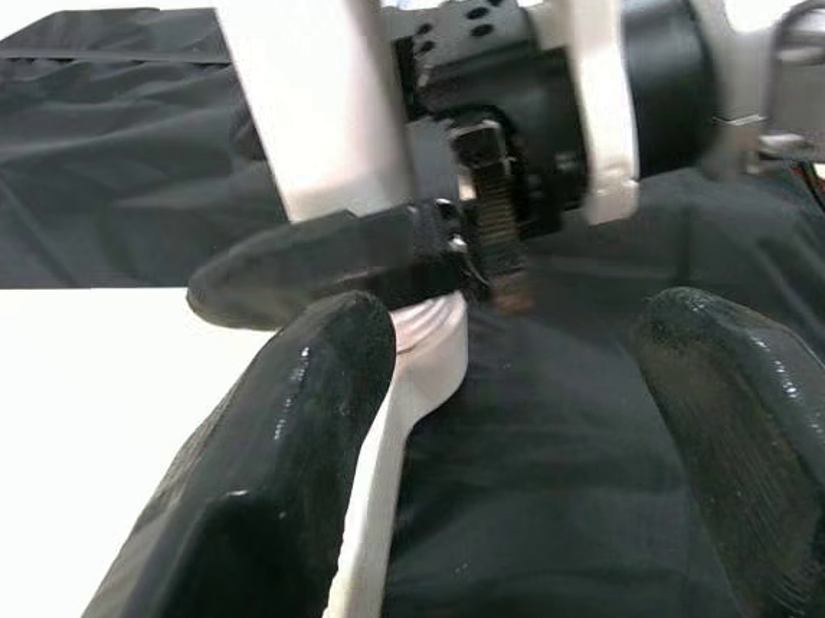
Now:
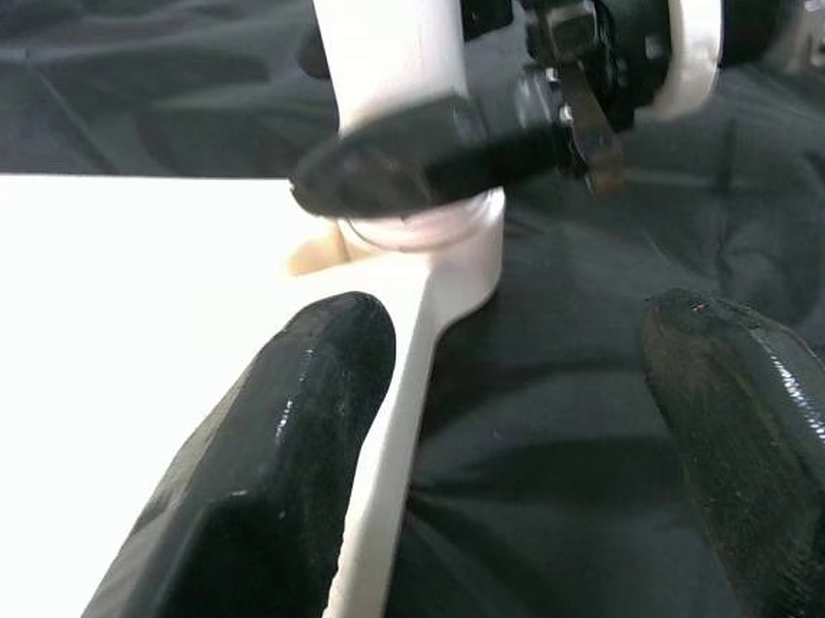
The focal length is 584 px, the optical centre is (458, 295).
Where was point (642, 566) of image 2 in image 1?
out of view
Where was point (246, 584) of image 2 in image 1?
on the gripper
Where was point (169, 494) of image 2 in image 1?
on the gripper
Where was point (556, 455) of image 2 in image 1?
[527, 547]
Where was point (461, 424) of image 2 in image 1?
[433, 518]
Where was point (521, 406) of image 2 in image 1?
[492, 497]
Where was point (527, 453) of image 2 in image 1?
[499, 546]
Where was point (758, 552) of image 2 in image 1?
on the gripper
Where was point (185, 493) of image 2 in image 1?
on the gripper
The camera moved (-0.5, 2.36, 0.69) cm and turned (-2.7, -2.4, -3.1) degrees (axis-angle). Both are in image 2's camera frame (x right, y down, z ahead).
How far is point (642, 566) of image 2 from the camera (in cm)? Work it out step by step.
Same point in image 1: out of view, so can't triangulate
Depth ≈ 16.3 cm
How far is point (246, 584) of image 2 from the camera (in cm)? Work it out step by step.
Same point in image 1: it moves with the camera, so can't triangulate
Depth ≈ 5.8 cm
